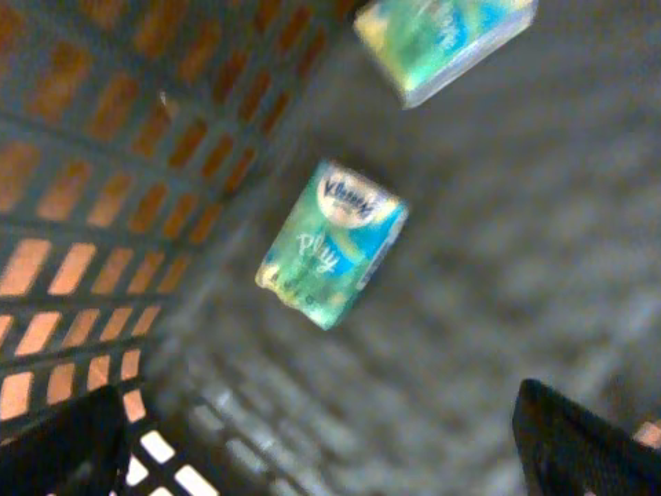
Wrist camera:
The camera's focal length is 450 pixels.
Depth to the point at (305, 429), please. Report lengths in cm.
Somewhere near 26.6 centimeters.
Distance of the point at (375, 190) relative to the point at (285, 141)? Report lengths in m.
Around 0.067 meters, point to point.
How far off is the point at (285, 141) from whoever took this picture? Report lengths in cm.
Close to 26.2 centimeters.
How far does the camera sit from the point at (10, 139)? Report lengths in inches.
Somewhere near 5.4 inches.
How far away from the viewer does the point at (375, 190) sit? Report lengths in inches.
9.1 inches from the camera.
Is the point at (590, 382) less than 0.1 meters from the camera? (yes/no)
no
